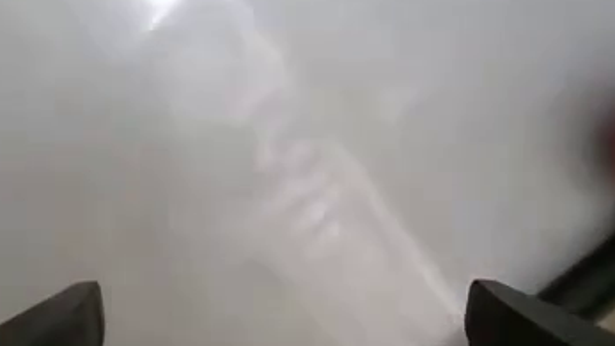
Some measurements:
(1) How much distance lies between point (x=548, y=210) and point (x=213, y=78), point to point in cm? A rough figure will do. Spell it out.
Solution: Sixteen centimetres.
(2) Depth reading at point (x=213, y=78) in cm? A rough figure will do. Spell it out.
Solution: Twenty-two centimetres.
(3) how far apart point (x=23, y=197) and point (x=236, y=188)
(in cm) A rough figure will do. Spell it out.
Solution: Eight centimetres.
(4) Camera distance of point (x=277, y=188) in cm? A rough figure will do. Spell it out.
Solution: Twenty-three centimetres.
